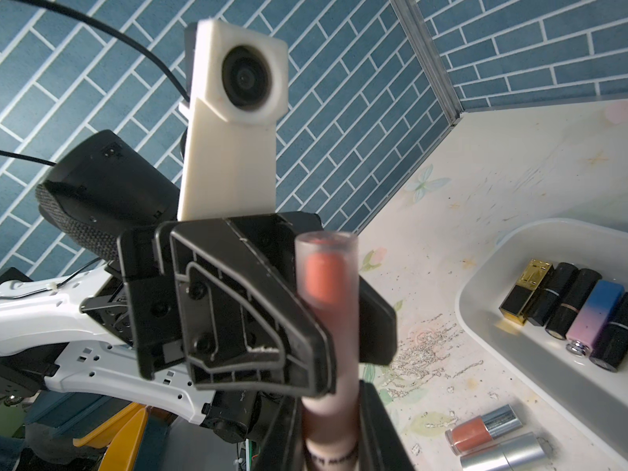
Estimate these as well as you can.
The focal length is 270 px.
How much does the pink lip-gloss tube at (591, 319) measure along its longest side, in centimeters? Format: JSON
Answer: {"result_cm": 8.1}
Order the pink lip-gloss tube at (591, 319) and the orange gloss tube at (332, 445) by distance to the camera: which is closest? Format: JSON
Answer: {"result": "orange gloss tube"}
